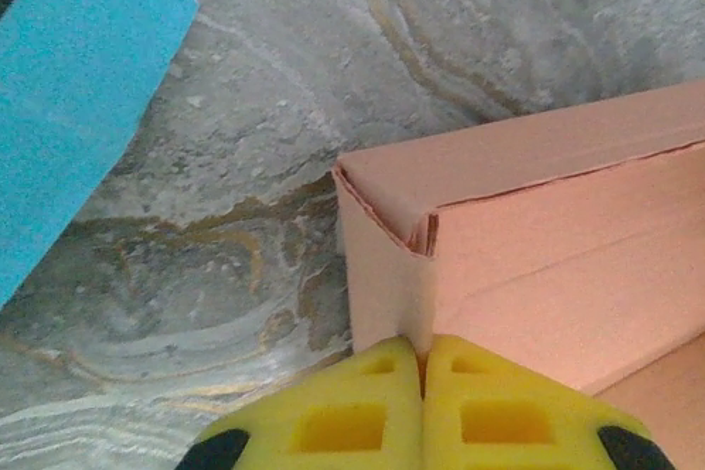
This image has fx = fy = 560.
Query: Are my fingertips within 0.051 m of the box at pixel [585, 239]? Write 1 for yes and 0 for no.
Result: 0
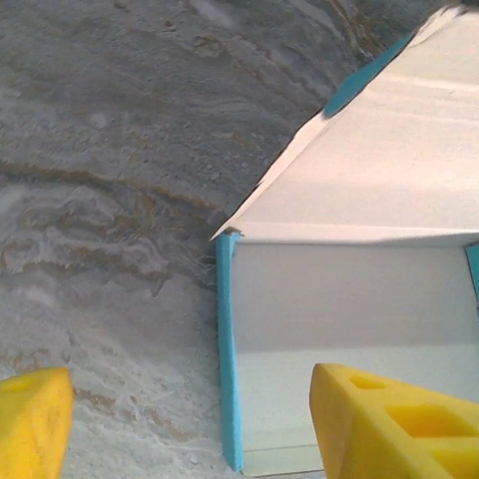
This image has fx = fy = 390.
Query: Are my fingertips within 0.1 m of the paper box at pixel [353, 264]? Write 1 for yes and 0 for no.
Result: 0
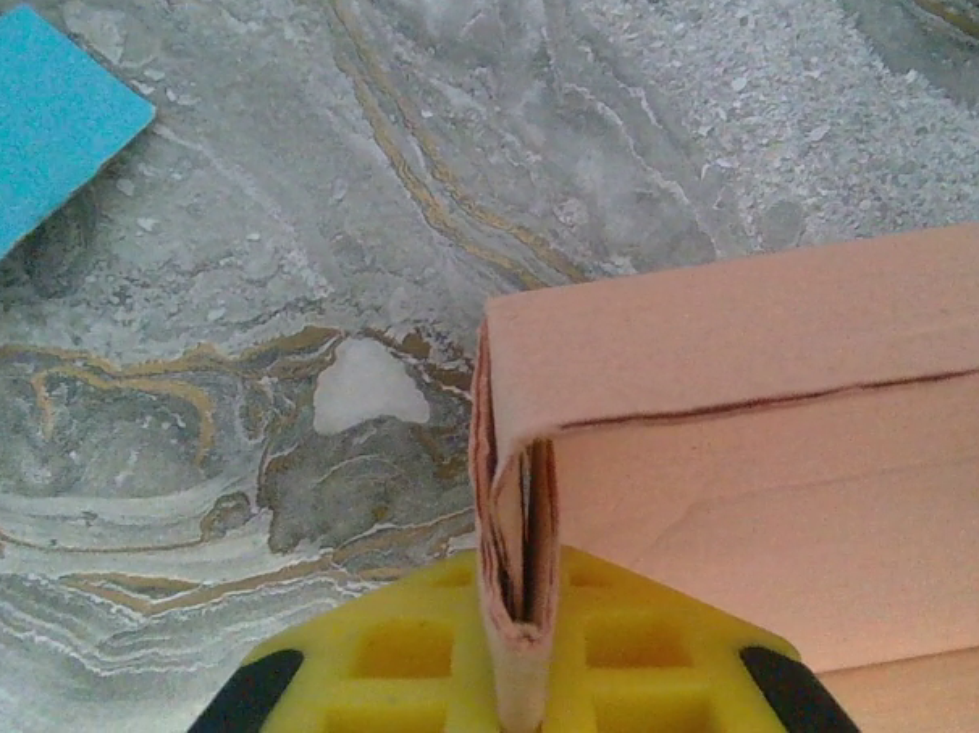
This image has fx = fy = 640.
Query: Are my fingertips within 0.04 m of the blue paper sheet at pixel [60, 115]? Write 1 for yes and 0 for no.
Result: 0
